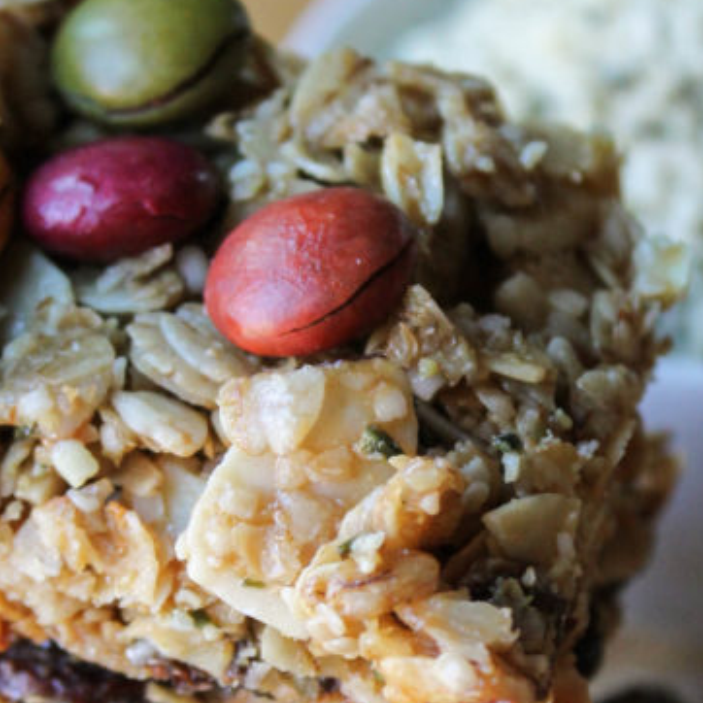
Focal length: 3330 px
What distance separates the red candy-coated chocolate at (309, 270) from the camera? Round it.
19 centimetres.

